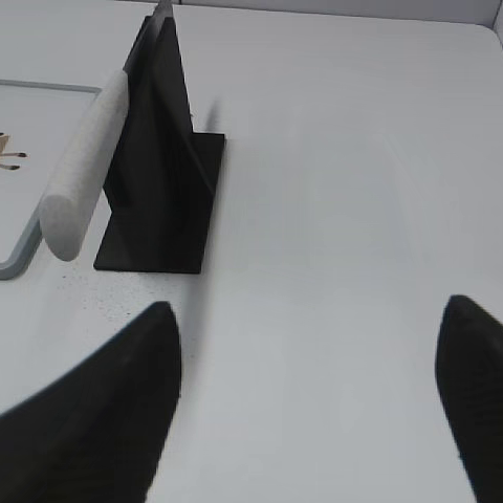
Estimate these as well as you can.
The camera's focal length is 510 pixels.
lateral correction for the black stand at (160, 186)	Left
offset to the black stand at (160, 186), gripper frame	106 mm to the left, 52 mm down and 262 mm forward
